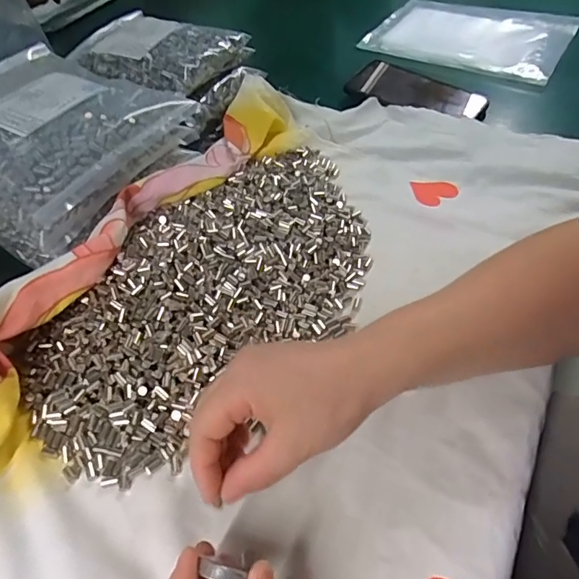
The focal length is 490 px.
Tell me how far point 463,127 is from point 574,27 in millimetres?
304

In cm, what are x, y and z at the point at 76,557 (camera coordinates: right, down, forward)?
(-12.4, 15.6, 29.4)

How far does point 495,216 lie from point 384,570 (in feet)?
1.05

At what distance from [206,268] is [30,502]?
200mm

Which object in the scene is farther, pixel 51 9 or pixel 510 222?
pixel 51 9

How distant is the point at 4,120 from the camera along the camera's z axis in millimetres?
408

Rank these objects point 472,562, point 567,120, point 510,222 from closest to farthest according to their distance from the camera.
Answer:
point 472,562
point 510,222
point 567,120

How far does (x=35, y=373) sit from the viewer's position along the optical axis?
380 mm

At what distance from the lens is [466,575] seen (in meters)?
0.28

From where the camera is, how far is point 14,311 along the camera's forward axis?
362 millimetres

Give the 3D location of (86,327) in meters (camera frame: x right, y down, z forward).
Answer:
(-0.160, 0.030, 0.385)

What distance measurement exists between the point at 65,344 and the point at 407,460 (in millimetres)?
268

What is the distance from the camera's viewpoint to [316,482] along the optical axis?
12.79 inches

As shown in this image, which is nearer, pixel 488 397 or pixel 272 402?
pixel 272 402

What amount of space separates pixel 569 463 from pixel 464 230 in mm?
236

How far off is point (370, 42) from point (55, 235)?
539mm

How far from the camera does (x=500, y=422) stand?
1.106 ft

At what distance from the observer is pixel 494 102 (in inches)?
22.79

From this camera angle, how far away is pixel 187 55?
1.661 ft

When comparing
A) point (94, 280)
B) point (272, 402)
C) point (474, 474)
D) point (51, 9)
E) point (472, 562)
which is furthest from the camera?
point (51, 9)

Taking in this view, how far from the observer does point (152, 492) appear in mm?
323

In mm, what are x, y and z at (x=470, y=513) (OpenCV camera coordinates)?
(110, 136, 303)
